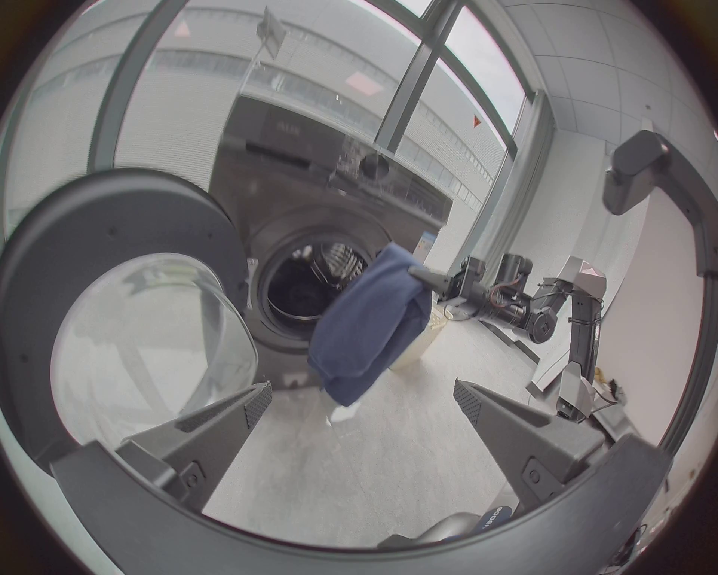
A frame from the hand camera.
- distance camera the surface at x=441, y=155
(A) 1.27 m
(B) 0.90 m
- A
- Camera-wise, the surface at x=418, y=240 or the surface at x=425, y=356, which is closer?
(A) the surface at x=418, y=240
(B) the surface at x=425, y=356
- A
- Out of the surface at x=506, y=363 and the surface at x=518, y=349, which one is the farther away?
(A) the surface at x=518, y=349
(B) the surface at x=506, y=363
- A
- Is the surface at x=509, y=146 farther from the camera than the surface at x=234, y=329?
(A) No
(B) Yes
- B
